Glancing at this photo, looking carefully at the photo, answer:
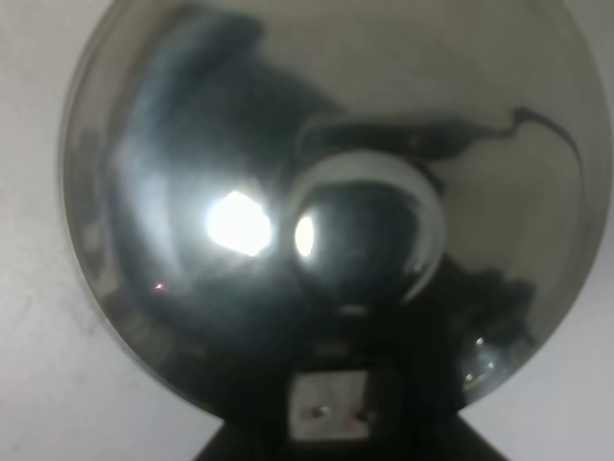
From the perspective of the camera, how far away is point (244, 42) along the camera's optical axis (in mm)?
167

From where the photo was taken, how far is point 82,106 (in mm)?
165

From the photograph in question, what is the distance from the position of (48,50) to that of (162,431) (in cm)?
11.9

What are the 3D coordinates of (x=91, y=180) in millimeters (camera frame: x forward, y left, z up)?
(168, 62, 15)

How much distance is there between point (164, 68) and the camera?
16.4 cm

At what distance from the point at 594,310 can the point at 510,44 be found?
91mm

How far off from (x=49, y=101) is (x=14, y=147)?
0.054 feet

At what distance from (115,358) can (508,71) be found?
14.9 centimetres

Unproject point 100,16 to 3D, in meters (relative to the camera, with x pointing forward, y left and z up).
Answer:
(0.161, 0.057, 0.059)

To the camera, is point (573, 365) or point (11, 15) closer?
point (11, 15)

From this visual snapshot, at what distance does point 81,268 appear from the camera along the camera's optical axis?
0.17 metres

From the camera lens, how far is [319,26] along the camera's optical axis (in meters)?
0.17

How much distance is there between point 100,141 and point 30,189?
0.082 ft

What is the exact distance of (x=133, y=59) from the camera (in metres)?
0.16

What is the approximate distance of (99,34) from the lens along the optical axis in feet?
0.53

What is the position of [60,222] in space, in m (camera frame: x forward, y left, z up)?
(0.171, 0.072, 0.003)

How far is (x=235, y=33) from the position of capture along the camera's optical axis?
166 millimetres

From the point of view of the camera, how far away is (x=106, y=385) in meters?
0.18

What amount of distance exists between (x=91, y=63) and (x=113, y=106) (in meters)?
0.01
